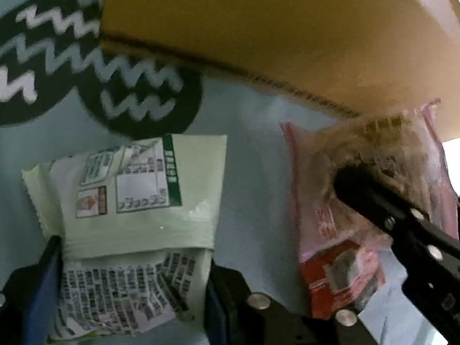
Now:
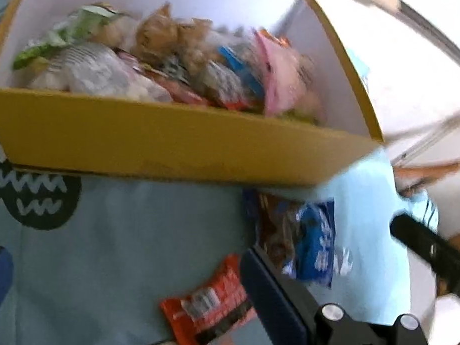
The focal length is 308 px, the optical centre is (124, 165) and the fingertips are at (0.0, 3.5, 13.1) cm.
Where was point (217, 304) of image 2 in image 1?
[362, 270]
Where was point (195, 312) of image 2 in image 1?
[341, 282]
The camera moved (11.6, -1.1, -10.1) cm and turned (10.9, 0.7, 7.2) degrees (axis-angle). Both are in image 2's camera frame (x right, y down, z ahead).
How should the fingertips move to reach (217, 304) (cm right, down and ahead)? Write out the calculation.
Same point in image 1: (362, 270)
Lens distortion: too large to triangulate
Depth by eye ≈ 22.7 cm
Right of the camera ≈ 7.7 cm
Down from the camera ≈ 11.5 cm
Offset = (right, down, depth) - fingertips = (7.7, 11.5, 22.7) - (0.0, 3.5, 13.1) = (7.7, 8.0, 9.6) cm
Between the fingers? no
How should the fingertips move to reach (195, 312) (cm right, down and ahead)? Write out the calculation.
Same point in image 1: (341, 282)
Lens distortion: too large to triangulate
Depth by eye ≈ 22.5 cm
Right of the camera ≈ 5.8 cm
Down from the camera ≈ 12.0 cm
Offset = (right, down, depth) - fingertips = (5.8, 12.0, 22.5) - (0.0, 3.5, 13.1) = (5.8, 8.5, 9.4) cm
Between the fingers? no
